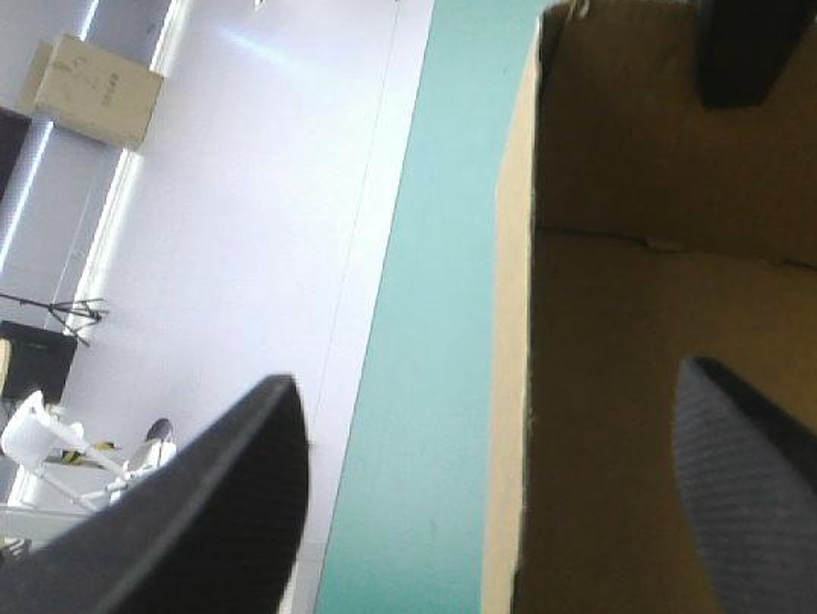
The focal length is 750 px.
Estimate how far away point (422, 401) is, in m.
0.56
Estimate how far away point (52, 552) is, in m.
0.07
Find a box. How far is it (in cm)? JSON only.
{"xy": [99, 94], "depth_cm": 568.6}
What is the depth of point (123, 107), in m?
5.77
